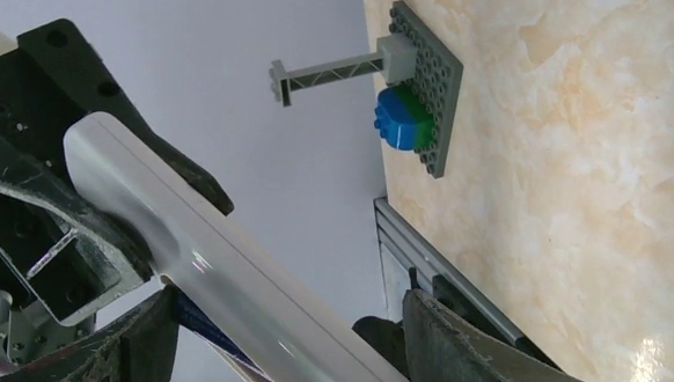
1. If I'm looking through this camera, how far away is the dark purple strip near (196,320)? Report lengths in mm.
approximately 131 millimetres
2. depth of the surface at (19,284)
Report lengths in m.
approximately 0.26 metres
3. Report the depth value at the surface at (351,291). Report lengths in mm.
approximately 812 millimetres
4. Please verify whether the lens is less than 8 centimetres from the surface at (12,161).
no
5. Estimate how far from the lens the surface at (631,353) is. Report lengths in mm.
approximately 312 millimetres
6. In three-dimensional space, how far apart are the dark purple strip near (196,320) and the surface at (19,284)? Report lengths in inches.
approximately 8 inches
